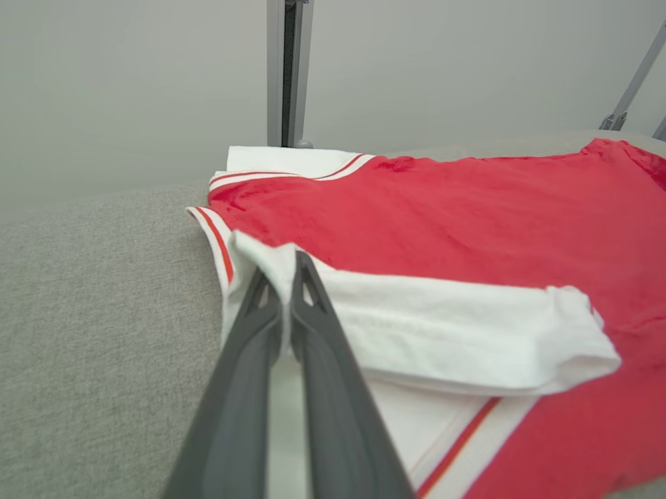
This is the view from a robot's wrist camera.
* **measured depth of the spot at column 186, row 303:** 17 centimeters.
* **far object the spot at column 53, row 244 vs the spot at column 420, row 41:** The spot at column 420, row 41.
* **sensor-to-spot at column 565, row 174 distance:** 33 centimeters.
* **the spot at column 596, row 84 depth estimate:** 93 centimeters.
* **the spot at column 60, row 55 depth (from camera):** 41 centimeters.
